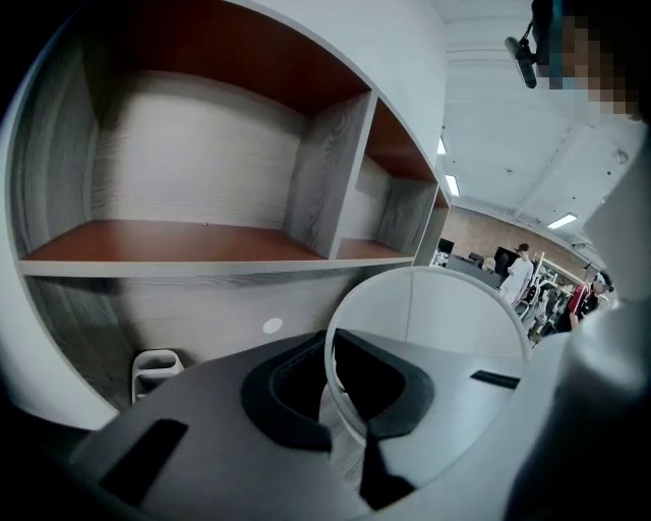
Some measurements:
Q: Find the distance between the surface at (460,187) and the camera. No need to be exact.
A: 134 in
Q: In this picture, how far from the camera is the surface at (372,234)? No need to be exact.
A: 18 in
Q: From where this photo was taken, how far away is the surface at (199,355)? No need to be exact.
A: 9 in
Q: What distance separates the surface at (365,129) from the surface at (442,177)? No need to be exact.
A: 189 in
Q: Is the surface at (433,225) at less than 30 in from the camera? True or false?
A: true
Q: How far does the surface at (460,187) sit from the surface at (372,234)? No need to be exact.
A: 203 in
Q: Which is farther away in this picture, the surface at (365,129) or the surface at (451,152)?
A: the surface at (451,152)
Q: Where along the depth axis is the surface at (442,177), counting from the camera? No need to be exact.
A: 128 in
